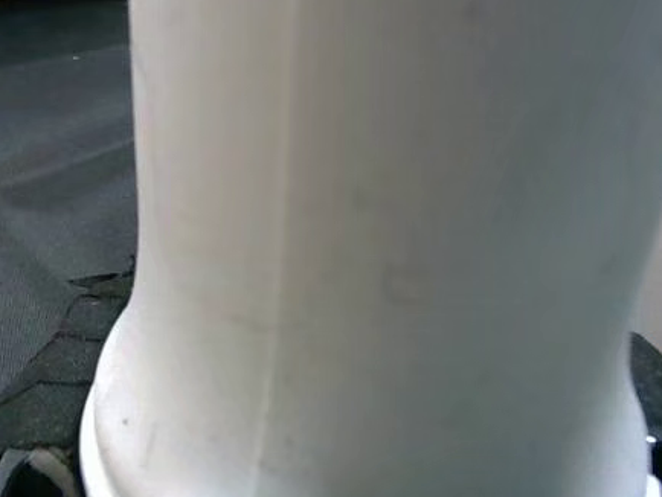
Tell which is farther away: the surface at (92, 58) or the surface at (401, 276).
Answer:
The surface at (92, 58) is the farther one.
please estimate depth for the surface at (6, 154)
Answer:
I'd say 179 millimetres.
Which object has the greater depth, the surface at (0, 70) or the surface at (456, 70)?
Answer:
The surface at (0, 70) is more distant.
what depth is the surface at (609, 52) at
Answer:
About 52 millimetres.
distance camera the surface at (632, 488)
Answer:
Roughly 66 millimetres.
